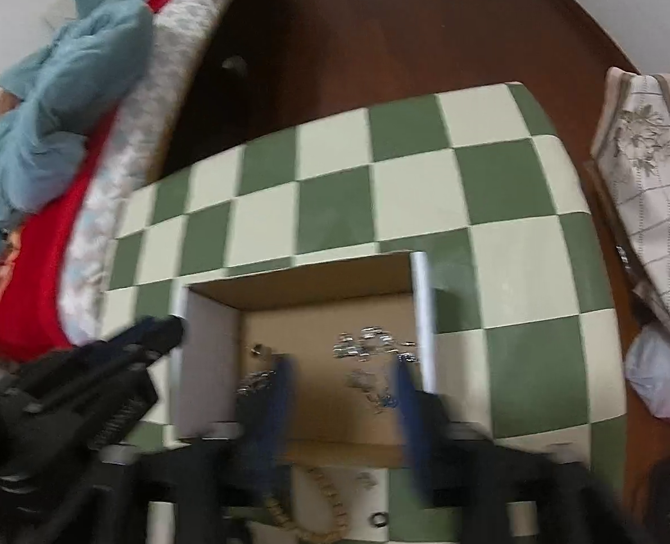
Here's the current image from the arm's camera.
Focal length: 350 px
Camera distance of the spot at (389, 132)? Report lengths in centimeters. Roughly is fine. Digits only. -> 31
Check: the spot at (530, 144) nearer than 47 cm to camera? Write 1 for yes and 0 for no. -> 1
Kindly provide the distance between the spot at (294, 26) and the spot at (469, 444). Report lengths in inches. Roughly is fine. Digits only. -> 66
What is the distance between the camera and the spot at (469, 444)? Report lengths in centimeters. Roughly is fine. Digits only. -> 7
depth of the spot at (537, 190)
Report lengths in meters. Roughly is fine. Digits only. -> 0.24
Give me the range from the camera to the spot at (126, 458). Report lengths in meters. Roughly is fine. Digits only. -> 0.06
